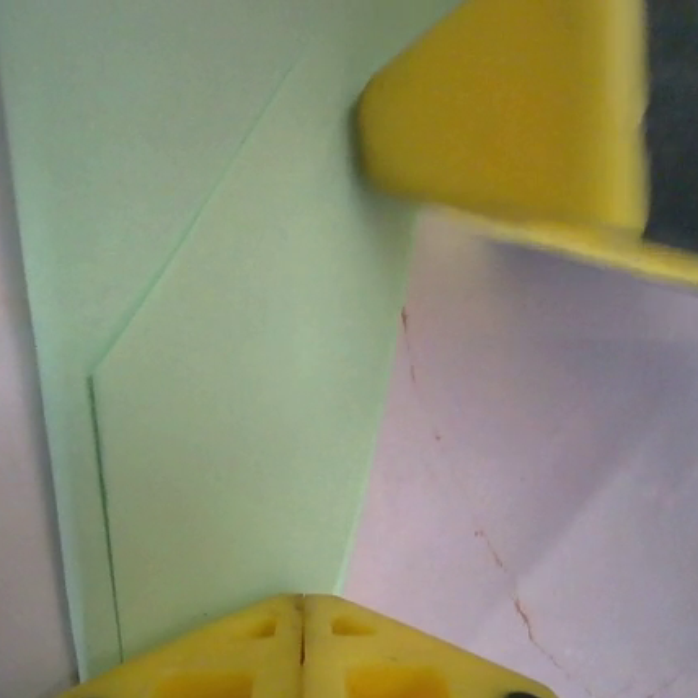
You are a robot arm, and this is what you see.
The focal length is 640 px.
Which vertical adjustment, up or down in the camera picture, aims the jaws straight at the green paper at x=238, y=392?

up

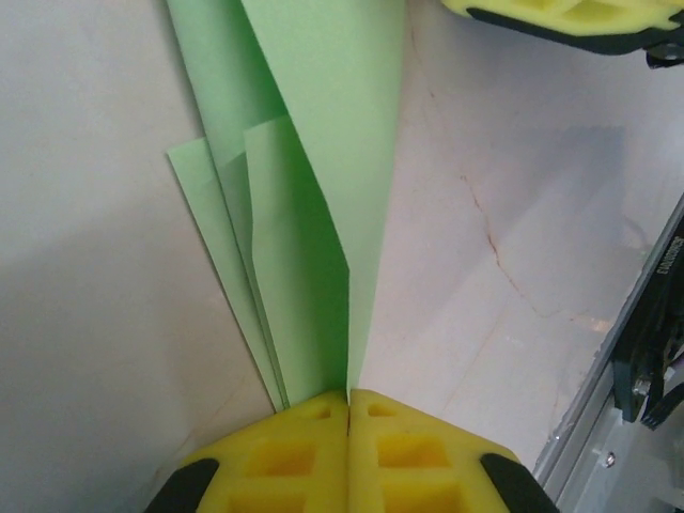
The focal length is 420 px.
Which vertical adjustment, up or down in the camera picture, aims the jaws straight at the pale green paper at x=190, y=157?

up

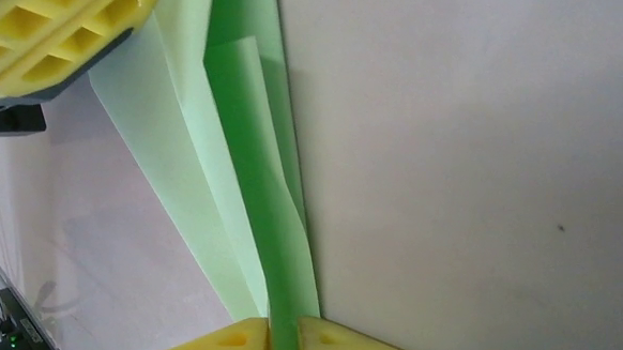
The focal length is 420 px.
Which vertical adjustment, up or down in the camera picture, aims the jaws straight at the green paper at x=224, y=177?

up

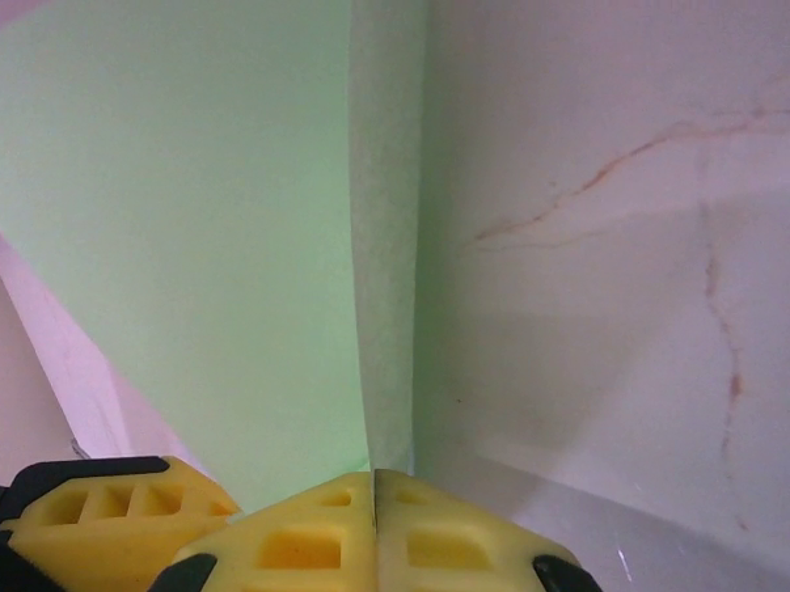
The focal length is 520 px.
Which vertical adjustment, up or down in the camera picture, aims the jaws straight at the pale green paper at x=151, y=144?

up

